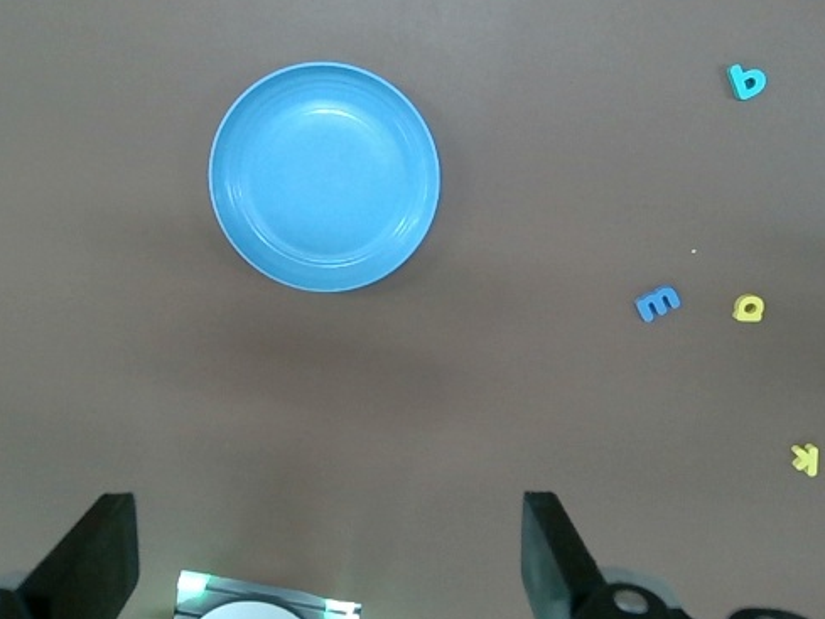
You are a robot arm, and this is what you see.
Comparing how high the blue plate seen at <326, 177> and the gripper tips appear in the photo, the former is higher.
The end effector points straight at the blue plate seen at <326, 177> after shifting 31 mm to the left and 97 mm up.
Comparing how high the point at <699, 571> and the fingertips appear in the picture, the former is lower.
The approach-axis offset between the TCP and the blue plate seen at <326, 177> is 423 mm.
